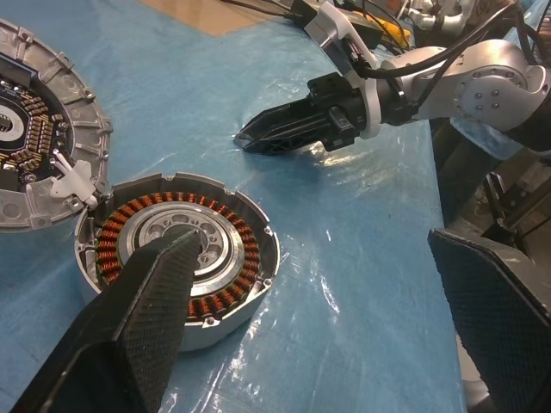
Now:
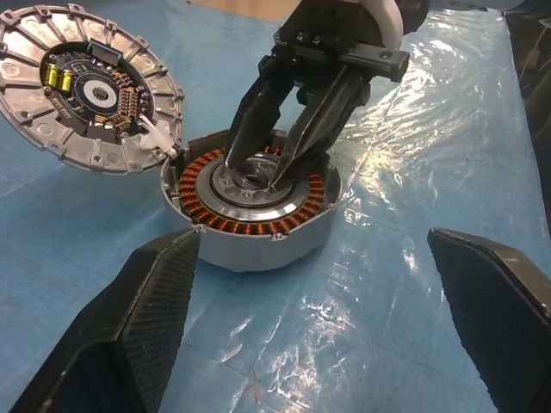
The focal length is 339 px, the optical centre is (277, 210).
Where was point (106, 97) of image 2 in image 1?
[9, 128]
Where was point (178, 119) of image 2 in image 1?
[103, 158]
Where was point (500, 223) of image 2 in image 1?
[414, 286]
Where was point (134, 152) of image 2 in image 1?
[42, 202]
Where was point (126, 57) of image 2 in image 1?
[42, 77]
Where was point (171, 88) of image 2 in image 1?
[98, 118]
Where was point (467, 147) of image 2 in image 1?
[389, 202]
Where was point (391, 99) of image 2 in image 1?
hidden
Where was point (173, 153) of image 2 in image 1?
[93, 202]
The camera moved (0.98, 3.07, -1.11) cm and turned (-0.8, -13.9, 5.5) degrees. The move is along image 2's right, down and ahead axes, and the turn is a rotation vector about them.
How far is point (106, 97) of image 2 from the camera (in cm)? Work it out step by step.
Same point in image 1: (9, 128)
Lens distortion: too large to triangulate
Depth ≈ 16.9 cm
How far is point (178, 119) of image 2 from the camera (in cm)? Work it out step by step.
Same point in image 1: (103, 158)
Lens distortion: small
Corrected for the turn = (103, 158) rotated by (0.8, 13.9, -5.5) degrees = (193, 170)
Shift in y = 170 − 119 = 51 px
Pixels from centre = 170 − 210 = -40 px
Depth = (focal length × move down − pixels from centre × move ahead) / shift = (339 × 3.07 − (-40) × (-1.11)) / 51 = (1040.73 − 44.4) / 51 = 996.33 / 51 = 19.5 cm
